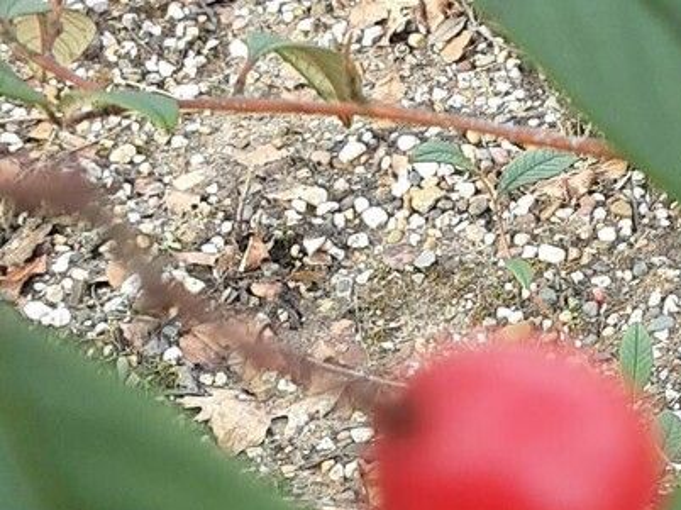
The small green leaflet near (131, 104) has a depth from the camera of 522 mm.
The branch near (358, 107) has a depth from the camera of 485 mm.
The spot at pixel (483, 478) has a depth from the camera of 324 mm.
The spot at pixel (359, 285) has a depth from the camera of 773 mm.
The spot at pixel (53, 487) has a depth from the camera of 285 mm.
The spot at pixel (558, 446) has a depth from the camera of 329 mm.
